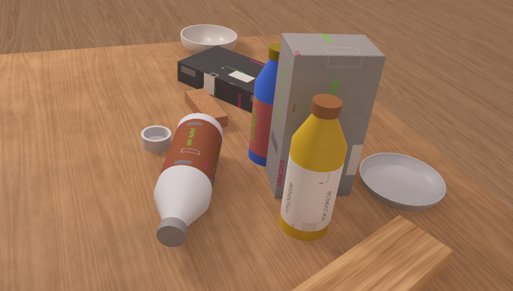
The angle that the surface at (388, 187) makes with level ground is 0 deg.
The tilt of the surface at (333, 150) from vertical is 27 deg.
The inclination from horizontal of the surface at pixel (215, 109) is 0 deg.
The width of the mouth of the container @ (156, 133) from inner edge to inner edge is 3 cm.
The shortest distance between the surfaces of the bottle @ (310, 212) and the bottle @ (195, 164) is 8 cm.
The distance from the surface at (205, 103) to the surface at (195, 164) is 22 cm.
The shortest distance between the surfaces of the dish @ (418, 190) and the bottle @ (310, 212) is 7 cm.
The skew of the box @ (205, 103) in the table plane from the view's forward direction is 31 deg.
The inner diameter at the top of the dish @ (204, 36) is 11 cm.
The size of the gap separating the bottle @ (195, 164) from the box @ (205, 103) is 6 cm.
